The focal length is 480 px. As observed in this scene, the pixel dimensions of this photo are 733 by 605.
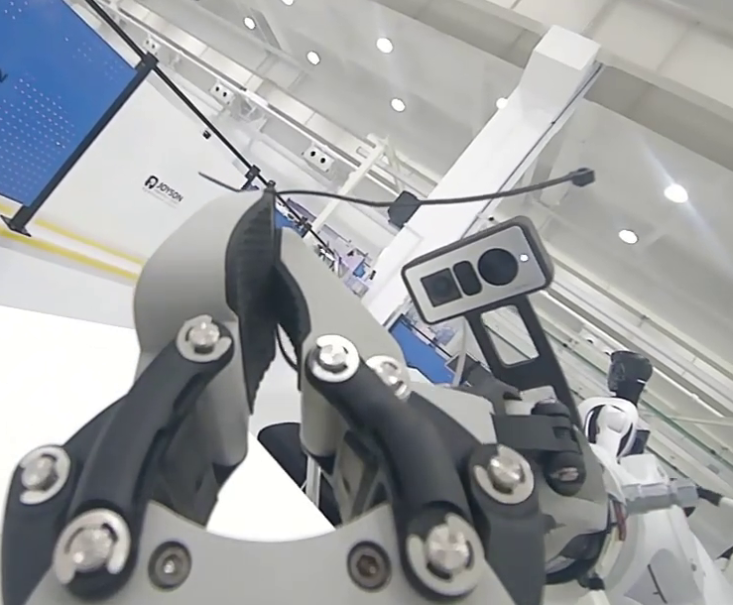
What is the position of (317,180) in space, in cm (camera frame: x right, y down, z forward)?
(-59.7, -157.5, 603.7)

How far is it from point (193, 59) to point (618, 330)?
6253 millimetres

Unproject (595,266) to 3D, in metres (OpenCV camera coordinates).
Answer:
(2.666, -0.448, 6.154)

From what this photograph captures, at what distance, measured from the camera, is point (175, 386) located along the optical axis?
81mm

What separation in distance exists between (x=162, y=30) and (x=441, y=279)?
6.856 metres

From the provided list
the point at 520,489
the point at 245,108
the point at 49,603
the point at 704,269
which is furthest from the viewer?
the point at 245,108

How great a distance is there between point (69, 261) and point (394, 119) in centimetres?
454.3

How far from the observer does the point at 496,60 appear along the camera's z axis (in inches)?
185.71

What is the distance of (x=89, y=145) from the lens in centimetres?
231.8

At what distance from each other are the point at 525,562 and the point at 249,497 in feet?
1.939

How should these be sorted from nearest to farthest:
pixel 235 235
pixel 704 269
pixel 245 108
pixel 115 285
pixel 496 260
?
pixel 235 235, pixel 496 260, pixel 115 285, pixel 704 269, pixel 245 108

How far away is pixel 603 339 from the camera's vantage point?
21.510ft

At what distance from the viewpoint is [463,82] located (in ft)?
16.875

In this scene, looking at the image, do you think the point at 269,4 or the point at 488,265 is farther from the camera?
the point at 269,4

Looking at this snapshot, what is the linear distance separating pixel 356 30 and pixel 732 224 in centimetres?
409.6

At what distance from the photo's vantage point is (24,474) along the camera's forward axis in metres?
0.066

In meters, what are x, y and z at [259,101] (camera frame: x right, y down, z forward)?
(-1.321, -2.564, 5.706)

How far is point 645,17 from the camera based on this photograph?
3692 millimetres

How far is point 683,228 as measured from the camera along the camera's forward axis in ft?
16.504

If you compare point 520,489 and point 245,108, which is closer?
point 520,489

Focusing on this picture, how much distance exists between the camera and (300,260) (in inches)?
4.62

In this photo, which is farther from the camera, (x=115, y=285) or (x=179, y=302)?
(x=115, y=285)

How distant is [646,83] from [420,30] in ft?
6.892
